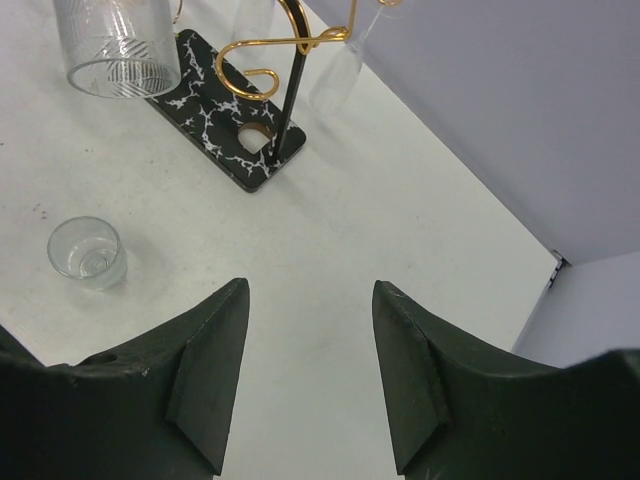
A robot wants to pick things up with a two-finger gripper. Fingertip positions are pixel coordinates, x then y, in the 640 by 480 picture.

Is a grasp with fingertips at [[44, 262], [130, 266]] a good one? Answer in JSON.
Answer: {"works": true}

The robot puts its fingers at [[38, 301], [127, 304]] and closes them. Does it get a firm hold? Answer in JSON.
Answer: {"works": false, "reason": "misses"}

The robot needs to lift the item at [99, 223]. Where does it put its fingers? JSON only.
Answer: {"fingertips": [[56, 282], [127, 233]]}

